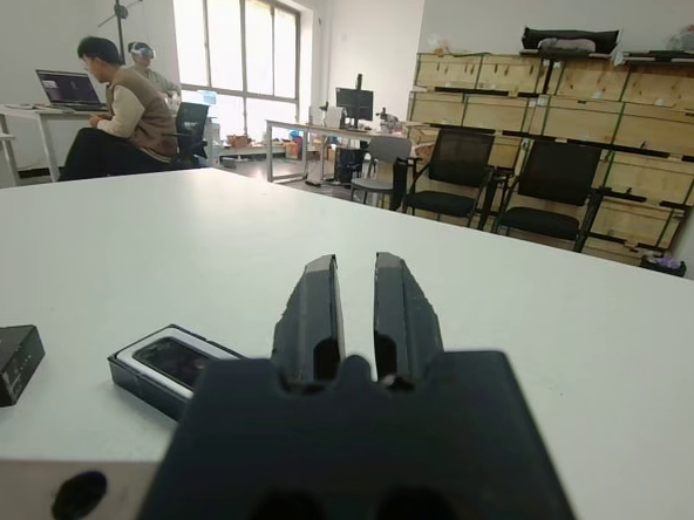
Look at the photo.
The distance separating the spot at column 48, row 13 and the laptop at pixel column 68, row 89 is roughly 0.81 metres.
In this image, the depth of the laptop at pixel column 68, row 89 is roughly 2.57 metres.
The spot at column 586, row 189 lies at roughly 2.21 metres from the camera.
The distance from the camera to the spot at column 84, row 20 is 2.97 metres.
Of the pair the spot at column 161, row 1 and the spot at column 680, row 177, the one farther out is the spot at column 161, row 1.
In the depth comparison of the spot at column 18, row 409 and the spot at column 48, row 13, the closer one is the spot at column 18, row 409.
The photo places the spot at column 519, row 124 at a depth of 2.61 metres.
